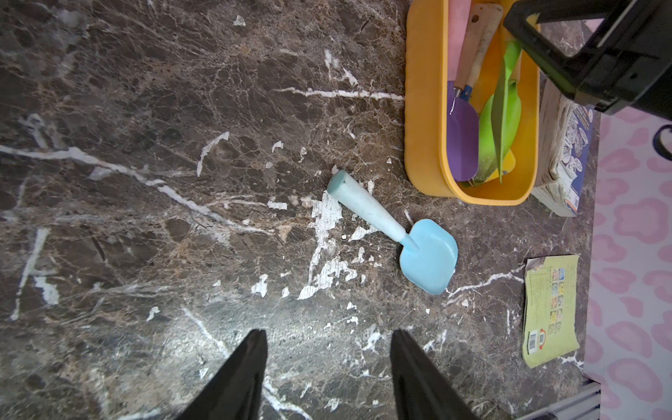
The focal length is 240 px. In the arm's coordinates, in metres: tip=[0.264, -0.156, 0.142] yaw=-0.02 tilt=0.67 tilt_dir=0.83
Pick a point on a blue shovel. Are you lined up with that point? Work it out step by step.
Blue shovel: at (428, 260)
Where the gripper would land if it went straight down: (260, 272)
Error right in the picture ~ 0.192 m
Error up in the picture ~ -0.003 m
Picture right, in the arm's axes = (cos(yaw), sin(yaw)) = (cos(-0.02), sin(-0.02)) = (1.000, -0.020)
Picture up, in the arm's axes = (-sin(yaw), cos(yaw)) = (0.020, 1.000)
Move = error right * picture right + error up * picture up = 0.192 * (1.000, -0.020) + (-0.003) * (0.020, 1.000) = (0.192, -0.007) m
Goal = tip + move = (0.264, -0.156) + (0.192, -0.007) = (0.456, -0.163) m
Length of the move = sqrt(0.192**2 + (-0.007)**2) = 0.192 m
Lined up (within 0.02 m)? 0.192 >= 0.02, so no
